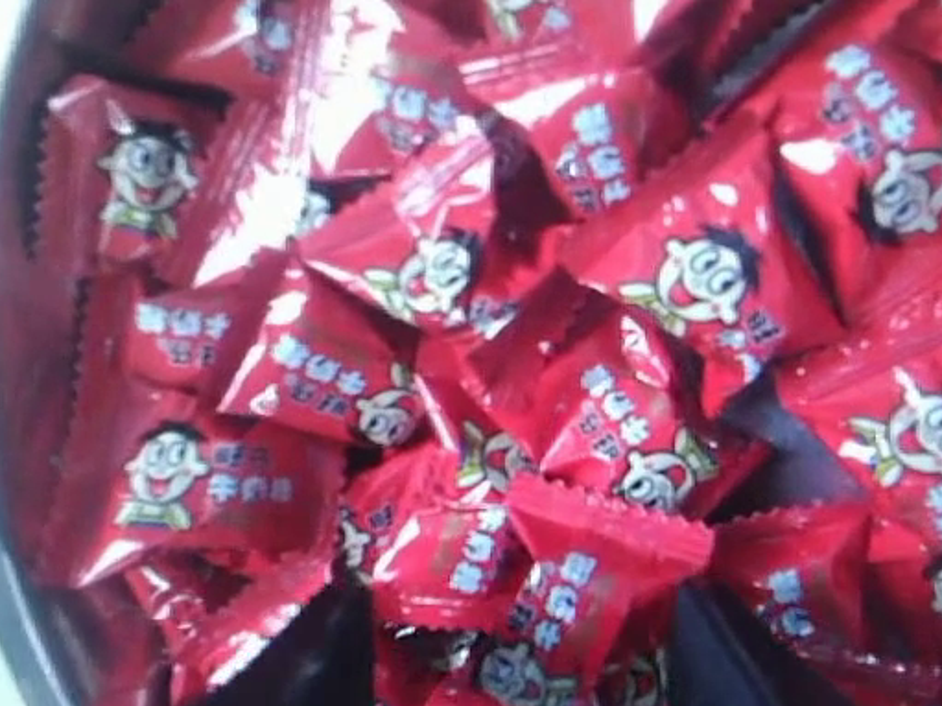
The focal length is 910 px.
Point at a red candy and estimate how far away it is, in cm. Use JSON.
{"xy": [701, 253], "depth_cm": 11.4}
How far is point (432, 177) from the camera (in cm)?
12.2
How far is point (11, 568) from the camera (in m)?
0.136
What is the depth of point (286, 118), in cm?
12.6
